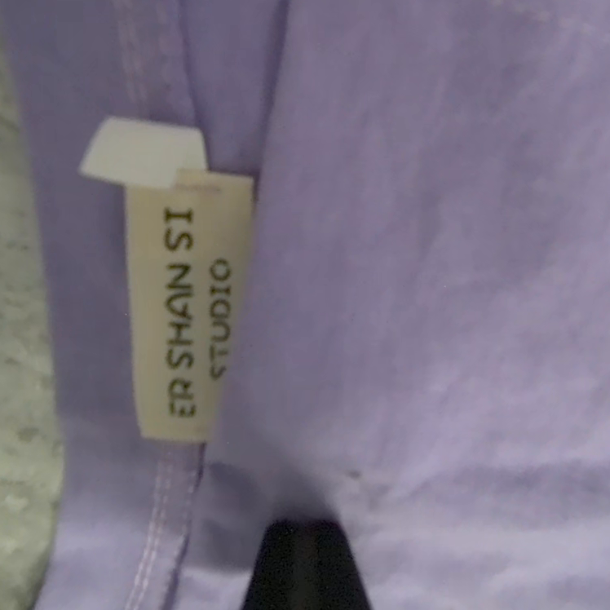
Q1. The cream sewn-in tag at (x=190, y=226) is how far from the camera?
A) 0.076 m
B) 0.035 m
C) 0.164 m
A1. A

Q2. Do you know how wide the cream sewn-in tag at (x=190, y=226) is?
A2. 0.016 m

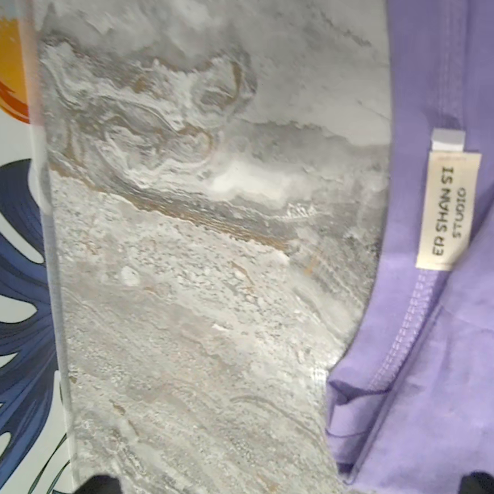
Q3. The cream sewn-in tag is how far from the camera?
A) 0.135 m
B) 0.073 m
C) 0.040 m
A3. A

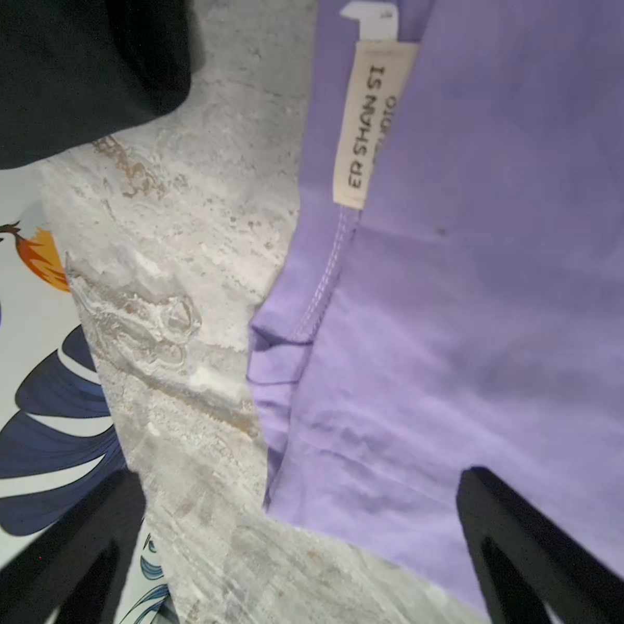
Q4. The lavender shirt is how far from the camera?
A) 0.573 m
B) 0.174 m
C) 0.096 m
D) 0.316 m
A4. C

